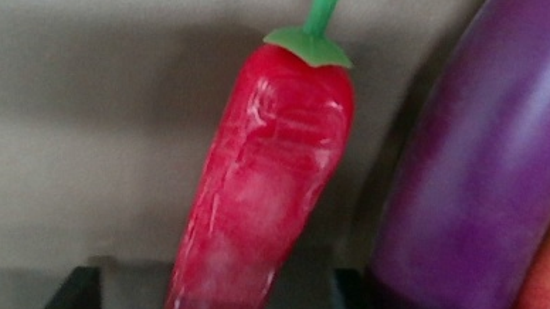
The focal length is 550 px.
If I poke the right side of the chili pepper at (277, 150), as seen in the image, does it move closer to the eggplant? no
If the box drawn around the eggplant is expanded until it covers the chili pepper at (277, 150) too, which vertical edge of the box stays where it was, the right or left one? right
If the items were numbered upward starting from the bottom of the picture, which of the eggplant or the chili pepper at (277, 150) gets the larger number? the eggplant
